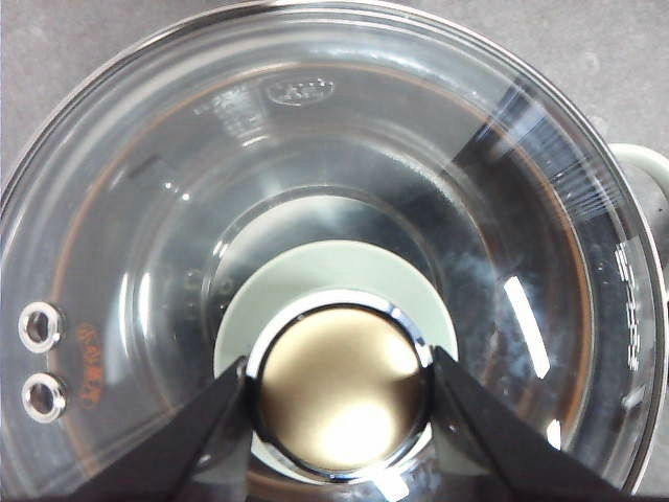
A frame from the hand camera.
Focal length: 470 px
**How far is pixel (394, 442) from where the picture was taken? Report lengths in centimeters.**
approximately 11.0 cm

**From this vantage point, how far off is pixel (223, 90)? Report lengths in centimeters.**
approximately 17.9 cm

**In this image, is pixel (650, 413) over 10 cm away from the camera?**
yes

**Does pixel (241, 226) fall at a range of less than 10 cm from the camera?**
no

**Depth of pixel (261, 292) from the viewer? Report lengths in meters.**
approximately 0.134 m

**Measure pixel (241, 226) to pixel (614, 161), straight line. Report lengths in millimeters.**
approximately 182 mm

